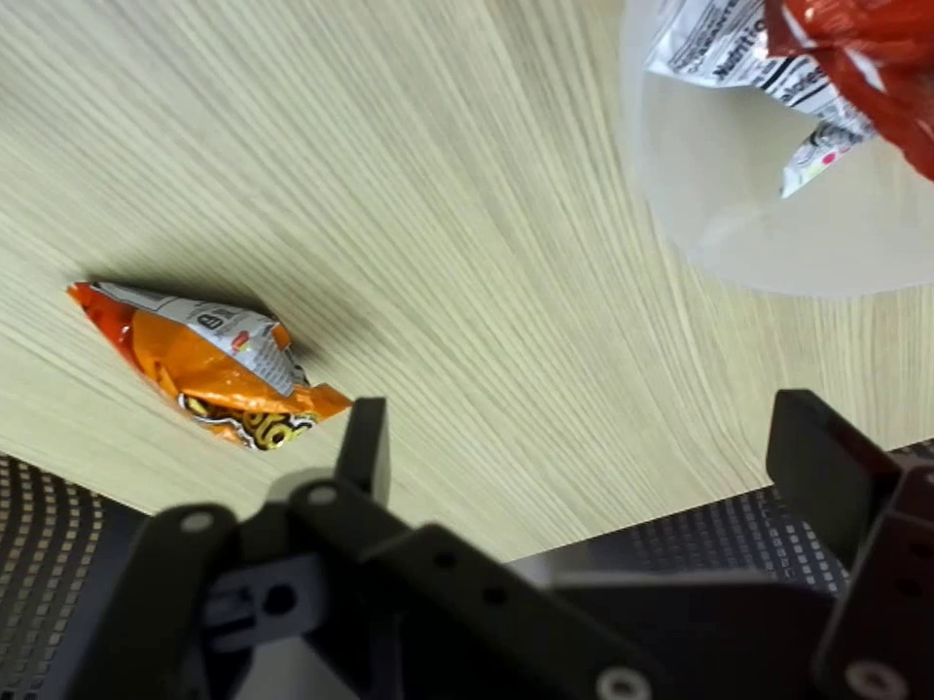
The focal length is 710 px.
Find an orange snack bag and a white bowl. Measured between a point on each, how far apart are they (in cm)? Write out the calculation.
Orange snack bag: pixel (215, 360), depth ≈ 31.3 cm
White bowl: pixel (829, 247), depth ≈ 26.3 cm
Offset in the image plane ≈ 24.7 cm
Depth offset = 31.3 - 26.3 = 5.0 cm
Distance = √(offset in the image plane² + depth offset²) = √(24.7² + 5.0²) = 25.2 cm
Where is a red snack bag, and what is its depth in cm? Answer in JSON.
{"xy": [916, 78], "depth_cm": 17.4}
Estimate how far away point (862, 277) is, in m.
0.257
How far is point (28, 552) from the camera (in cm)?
63.7
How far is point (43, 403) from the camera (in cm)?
40.2
